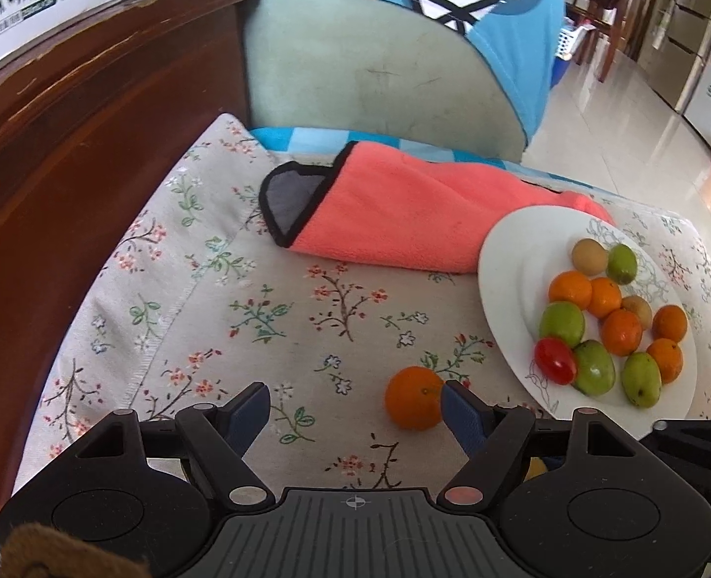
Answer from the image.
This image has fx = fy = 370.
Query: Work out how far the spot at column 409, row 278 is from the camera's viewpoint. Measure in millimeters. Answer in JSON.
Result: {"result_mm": 247}
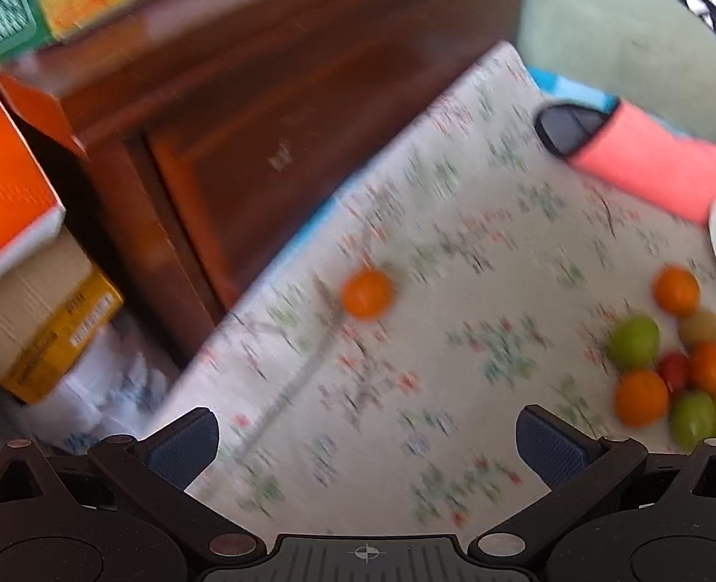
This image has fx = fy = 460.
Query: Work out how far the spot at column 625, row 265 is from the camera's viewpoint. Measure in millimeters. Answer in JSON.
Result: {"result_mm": 277}
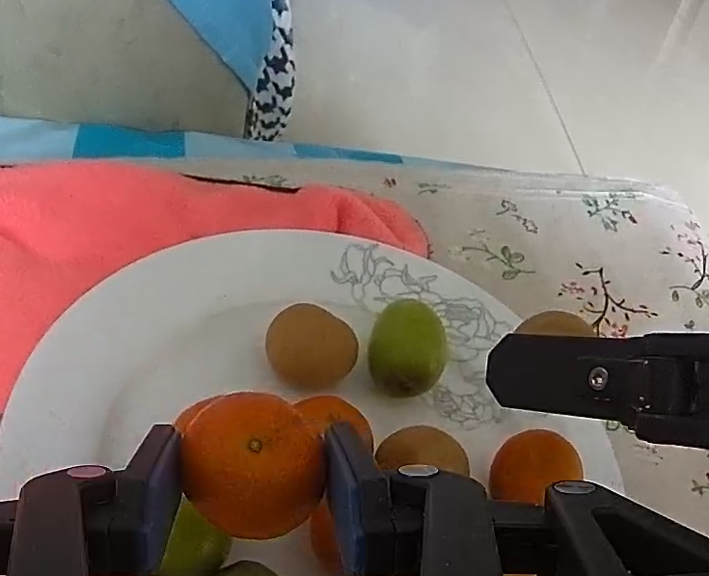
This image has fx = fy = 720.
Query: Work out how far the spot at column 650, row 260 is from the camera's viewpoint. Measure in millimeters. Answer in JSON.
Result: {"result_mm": 362}
